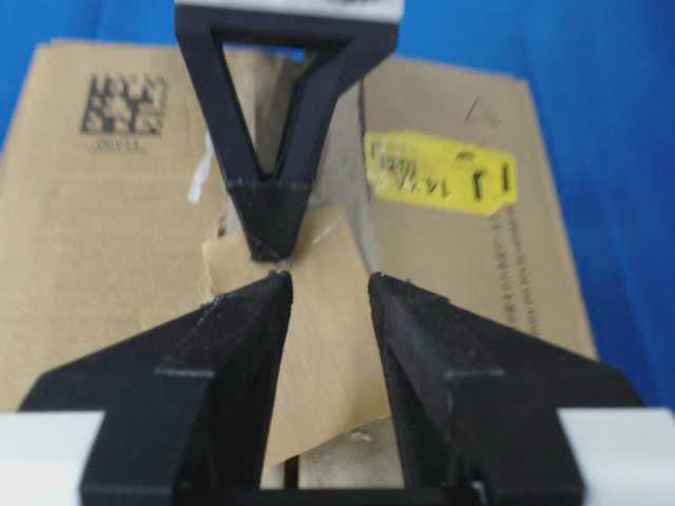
(1) i need the depth for the tape at (317, 349)
Solution: The tape at (317, 349) sits about 21.1 cm away.
(2) between point (430, 155) and point (666, 220) which is further from camera
Solution: Point (666, 220) is the farther one.
(3) Please report the distance between the lens and point (586, 488).
Solution: Roughly 7.8 cm.
(4) Distance, the tape at (317, 349) to point (399, 208)?
Solution: The distance is about 7.1 cm.
